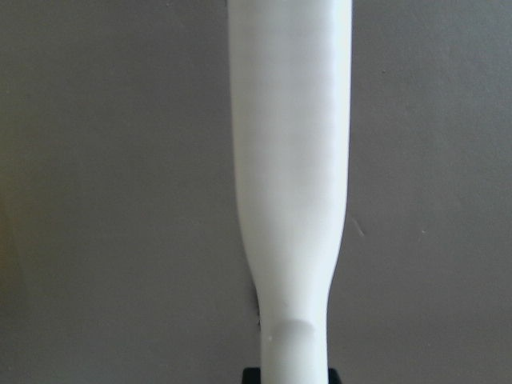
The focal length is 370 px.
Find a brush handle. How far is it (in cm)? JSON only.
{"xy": [289, 44], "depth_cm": 10.8}
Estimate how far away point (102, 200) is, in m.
0.29
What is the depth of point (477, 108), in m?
0.26
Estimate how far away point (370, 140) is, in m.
0.26
